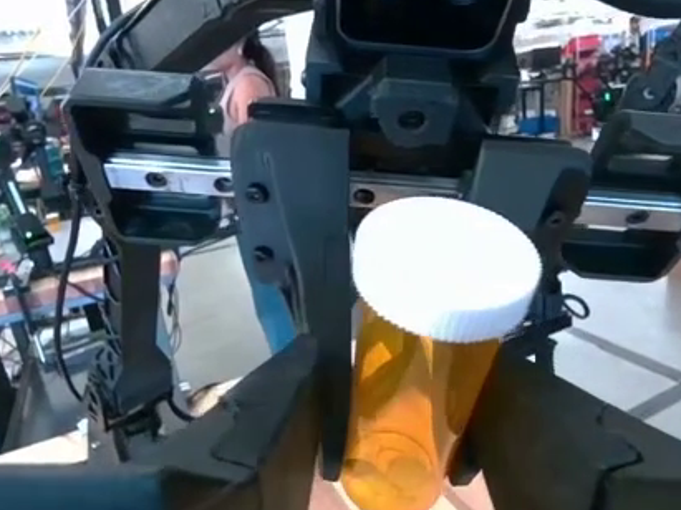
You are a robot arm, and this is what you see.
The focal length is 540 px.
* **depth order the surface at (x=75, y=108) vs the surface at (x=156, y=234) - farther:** surface at (x=156, y=234)
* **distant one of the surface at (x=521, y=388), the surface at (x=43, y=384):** surface at (x=43, y=384)
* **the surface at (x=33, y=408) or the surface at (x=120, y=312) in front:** surface at (x=120, y=312)
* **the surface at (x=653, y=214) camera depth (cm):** 14.6
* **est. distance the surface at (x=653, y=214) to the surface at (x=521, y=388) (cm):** 9.4
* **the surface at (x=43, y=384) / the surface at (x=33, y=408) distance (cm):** 22.3
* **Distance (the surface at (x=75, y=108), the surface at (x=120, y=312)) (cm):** 46.8
